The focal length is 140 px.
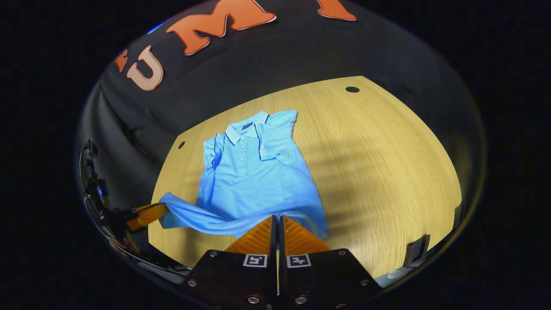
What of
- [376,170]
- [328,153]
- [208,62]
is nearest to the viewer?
[376,170]

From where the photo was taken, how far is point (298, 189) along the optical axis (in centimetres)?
24.8

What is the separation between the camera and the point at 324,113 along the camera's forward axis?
1.169ft

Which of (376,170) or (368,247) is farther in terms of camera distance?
(376,170)

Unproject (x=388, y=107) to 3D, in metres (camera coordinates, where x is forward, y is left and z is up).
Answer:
(0.281, -0.333, 0.171)

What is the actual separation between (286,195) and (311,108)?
0.983 feet

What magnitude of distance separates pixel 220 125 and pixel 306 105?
35.2cm

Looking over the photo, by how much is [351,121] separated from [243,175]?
1.011ft

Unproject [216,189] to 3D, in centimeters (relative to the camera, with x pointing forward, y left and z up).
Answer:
(31.4, 15.0, -8.7)

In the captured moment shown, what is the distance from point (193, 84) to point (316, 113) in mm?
504

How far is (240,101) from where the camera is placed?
0.556 m

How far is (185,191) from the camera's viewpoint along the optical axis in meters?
0.363

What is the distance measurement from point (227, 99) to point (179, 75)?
10.63 inches

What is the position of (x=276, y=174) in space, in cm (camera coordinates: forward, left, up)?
(28.5, 0.0, -3.8)

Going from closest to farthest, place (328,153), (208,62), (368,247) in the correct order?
(368,247)
(328,153)
(208,62)

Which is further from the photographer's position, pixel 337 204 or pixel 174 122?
pixel 174 122

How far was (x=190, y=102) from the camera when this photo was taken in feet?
1.660

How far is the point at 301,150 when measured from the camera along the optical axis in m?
0.307

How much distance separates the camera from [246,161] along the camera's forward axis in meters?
0.339

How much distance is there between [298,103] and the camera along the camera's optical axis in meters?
0.426

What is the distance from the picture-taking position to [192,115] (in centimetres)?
57.8

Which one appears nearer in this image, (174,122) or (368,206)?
(368,206)

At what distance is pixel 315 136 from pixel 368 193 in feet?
0.623
